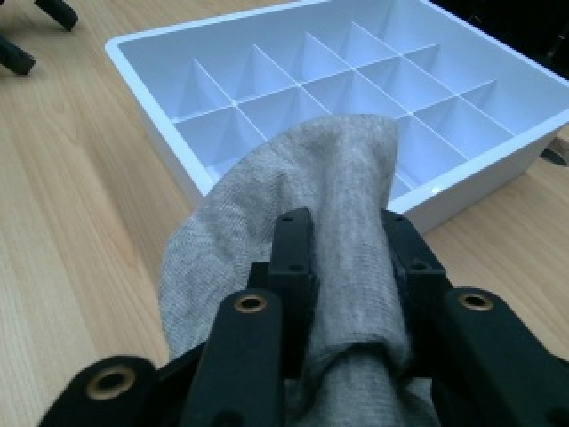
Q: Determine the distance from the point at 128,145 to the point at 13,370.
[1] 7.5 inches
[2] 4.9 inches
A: [1]
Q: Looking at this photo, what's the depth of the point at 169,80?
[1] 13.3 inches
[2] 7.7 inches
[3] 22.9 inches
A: [1]
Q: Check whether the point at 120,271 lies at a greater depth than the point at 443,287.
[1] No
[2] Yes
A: [2]
